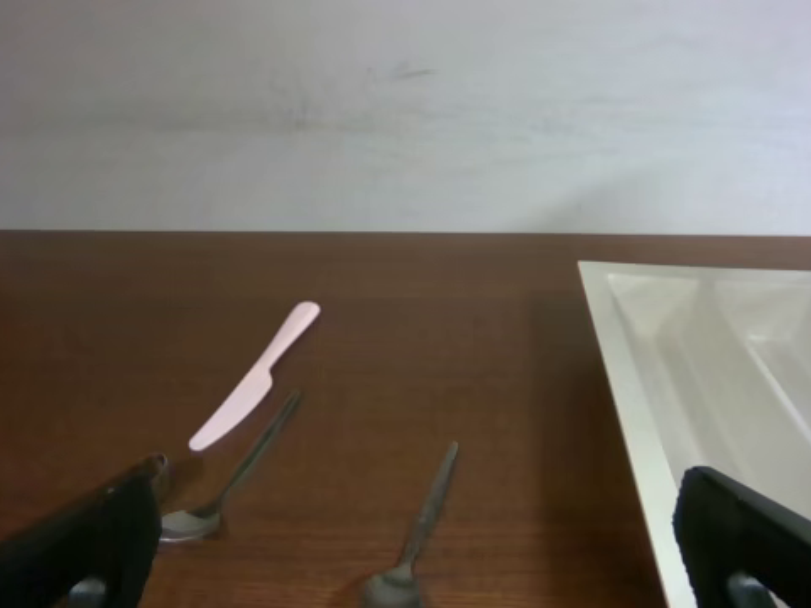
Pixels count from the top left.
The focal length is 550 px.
**Question:** camera image wise should i go up or down to be aiming at the spoon at pixel (191, 524)
1) down
2) up
**Answer:** 1) down

**Question:** How far ahead of your fingertips is the spoon at pixel (191, 524), counting only the way the gripper faces?
1) 6.6 cm
2) 3.3 cm
3) 13.1 cm
**Answer:** 3) 13.1 cm

**Question:** tool tip to the pink knife, distance please
1) 30.8 cm
2) 64.4 cm
**Answer:** 1) 30.8 cm

**Question:** How far forward until the jaws are level with the utensil handle at pixel (304, 313)?
1) 33.7 cm
2) 55.5 cm
**Answer:** 1) 33.7 cm

**Question:** Left or right: where is the utensil handle at pixel (304, 313) relative to the jaws?
1) right
2) left
**Answer:** 2) left

**Question:** In which direction and by how much should the end effector translate sideways to align with the spoon at pixel (191, 524)?
1) left: 11.7 cm
2) right: 11.7 cm
**Answer:** 1) left: 11.7 cm

